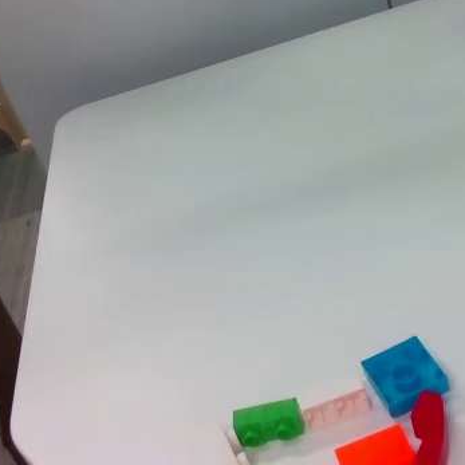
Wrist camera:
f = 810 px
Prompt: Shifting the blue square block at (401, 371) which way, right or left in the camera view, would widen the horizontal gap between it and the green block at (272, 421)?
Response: Right

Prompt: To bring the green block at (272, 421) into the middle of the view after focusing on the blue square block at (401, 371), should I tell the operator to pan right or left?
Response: Left

